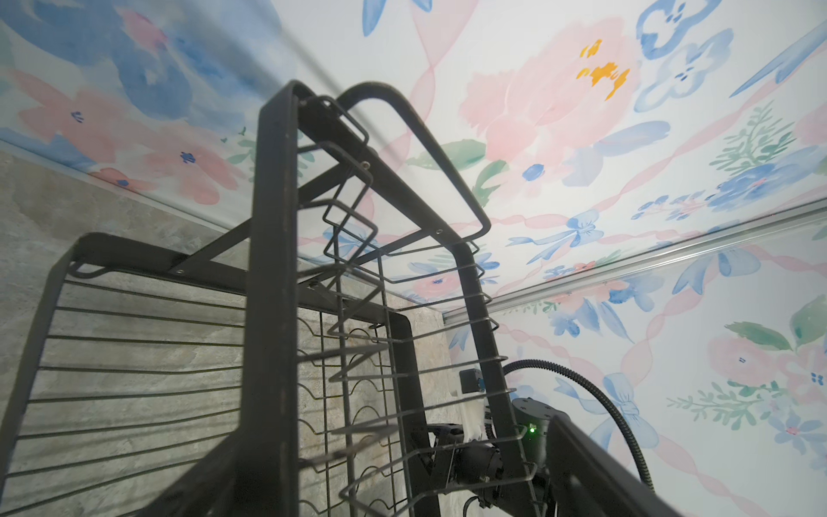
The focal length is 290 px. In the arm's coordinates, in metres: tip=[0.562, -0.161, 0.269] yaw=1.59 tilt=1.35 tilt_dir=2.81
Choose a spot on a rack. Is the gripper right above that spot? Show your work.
Rack: pixel (265, 324)
Going straight down, the gripper lands at: (97, 485)
Error right in the picture ≈ -0.050 m (measured in the arm's xy plane; from this camera angle, the point appears right of the landing spot)
Error up in the picture ≈ 0.018 m
Picture right, in the arm's axes = (cos(yaw), sin(yaw)) = (cos(1.59), sin(1.59)) = (-0.019, 1.000)
Picture up, in the arm's axes = (-sin(yaw), cos(yaw)) = (-1.000, -0.019)
Move = error right × picture right + error up × picture up = -0.050 × (-0.019, 1.000) + 0.018 × (-1.000, -0.019) = (-0.017, -0.050) m
Goal = tip + move = (0.562, -0.161) + (-0.017, -0.050) = (0.545, -0.211) m
Distance to move = √((-0.017)² + (-0.050)²) = 0.053 m
Lined up (within 0.02 m)? 0.053 ≥ 0.02, so no
